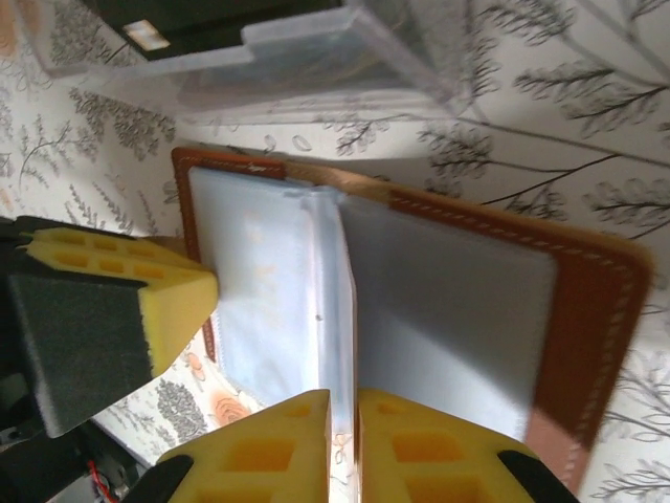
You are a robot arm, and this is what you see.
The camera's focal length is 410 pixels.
[request] The spot at (x=559, y=127) is less than 6.4 in from camera, true?
[A] Yes [B] No
[reply] A
[request] How far back from the lens is the spot at (x=160, y=30)?
[A] 4 in [B] 2 in [C] 17 in [D] 8 in
[reply] A
[request] How far into the scene is the spot at (x=22, y=72), counting from the camera?
[A] 23 in [B] 9 in [C] 14 in
[reply] B
